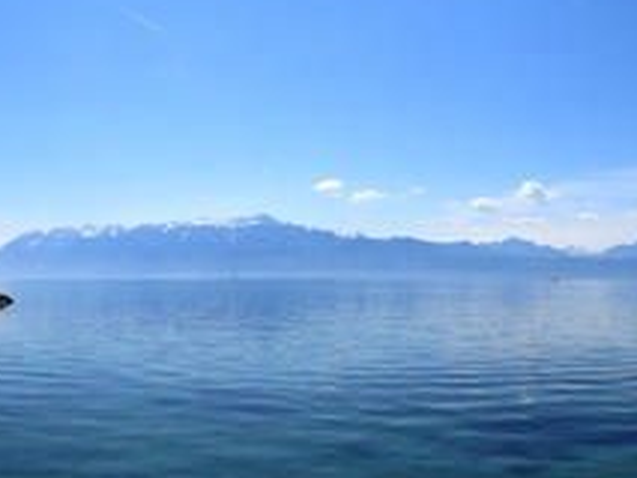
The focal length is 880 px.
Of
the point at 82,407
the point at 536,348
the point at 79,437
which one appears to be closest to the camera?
the point at 79,437

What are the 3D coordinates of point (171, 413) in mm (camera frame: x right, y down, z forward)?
(-4393, 5258, 26400)

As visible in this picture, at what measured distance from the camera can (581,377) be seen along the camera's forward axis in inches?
1394

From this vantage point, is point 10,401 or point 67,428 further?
point 10,401

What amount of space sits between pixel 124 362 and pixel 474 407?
19637mm

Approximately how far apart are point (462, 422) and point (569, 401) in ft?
18.8

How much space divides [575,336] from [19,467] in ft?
151

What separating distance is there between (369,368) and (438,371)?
3.07m

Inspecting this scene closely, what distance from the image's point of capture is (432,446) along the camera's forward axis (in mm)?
21432

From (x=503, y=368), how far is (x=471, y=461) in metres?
19.2

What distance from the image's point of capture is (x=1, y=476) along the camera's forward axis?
59.2ft

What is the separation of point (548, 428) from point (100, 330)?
155 feet

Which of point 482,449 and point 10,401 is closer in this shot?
point 482,449

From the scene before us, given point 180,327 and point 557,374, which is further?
point 180,327

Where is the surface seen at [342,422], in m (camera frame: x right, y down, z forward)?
(0.68, 5.21, 24.93)

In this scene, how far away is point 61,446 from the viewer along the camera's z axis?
21.3 meters

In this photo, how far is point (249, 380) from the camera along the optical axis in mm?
34614

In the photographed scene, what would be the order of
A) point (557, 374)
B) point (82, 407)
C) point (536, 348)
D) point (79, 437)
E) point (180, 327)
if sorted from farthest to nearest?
1. point (180, 327)
2. point (536, 348)
3. point (557, 374)
4. point (82, 407)
5. point (79, 437)

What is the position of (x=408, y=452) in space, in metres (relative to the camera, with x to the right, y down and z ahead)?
(2.11, 5.02, 20.68)

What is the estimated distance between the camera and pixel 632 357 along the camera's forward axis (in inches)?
1737

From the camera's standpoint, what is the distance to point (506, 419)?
83.0 feet

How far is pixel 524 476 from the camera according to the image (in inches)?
721

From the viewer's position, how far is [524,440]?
72.8 ft
